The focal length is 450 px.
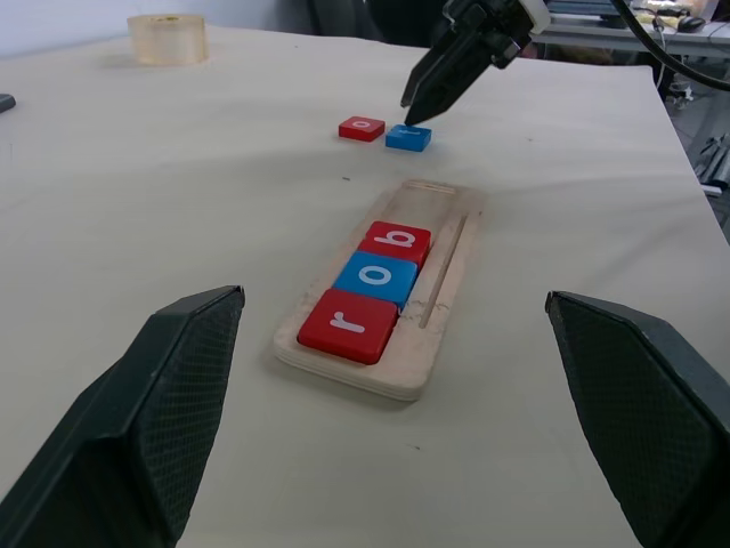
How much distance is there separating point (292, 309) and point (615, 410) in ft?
0.508

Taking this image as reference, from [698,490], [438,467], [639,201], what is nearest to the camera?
[698,490]

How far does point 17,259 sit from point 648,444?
28.6 cm

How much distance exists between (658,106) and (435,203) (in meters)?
0.412

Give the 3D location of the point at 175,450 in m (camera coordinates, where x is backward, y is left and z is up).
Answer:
(-0.068, 0.029, -0.026)

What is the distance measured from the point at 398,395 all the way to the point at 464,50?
25.9 cm

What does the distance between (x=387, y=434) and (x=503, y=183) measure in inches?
9.16

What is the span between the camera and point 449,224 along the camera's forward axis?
0.272m

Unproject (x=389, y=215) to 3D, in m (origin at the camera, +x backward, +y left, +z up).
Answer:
(-0.279, -0.014, 0.039)

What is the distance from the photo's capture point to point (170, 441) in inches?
2.63

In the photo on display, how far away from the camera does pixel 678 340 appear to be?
0.071m

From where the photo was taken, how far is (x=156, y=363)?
64mm

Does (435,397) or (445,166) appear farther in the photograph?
(445,166)

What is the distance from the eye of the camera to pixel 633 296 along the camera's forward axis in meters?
0.232

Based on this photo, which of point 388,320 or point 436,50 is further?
point 436,50

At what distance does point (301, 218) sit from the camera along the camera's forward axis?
0.278 metres

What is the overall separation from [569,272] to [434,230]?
0.079 m

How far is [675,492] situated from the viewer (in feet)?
0.206

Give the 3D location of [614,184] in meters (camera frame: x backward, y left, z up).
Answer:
(-0.342, -0.190, 0.072)

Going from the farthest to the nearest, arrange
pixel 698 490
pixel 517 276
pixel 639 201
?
1. pixel 639 201
2. pixel 517 276
3. pixel 698 490

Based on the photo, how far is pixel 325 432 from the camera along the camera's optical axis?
0.159m

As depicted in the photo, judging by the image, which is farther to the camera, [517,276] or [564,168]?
[564,168]

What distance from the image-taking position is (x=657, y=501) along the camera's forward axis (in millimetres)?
66
